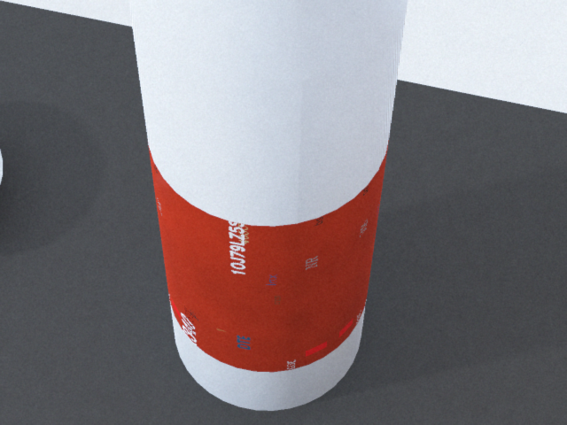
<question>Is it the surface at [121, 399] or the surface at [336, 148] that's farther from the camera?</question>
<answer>the surface at [121, 399]</answer>
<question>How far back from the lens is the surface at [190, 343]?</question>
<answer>20.8 inches</answer>
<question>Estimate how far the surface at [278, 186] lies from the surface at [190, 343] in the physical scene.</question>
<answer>5.8 inches</answer>
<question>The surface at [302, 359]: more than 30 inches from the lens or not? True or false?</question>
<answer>false</answer>
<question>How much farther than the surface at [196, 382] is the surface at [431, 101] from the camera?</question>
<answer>3.6 inches</answer>
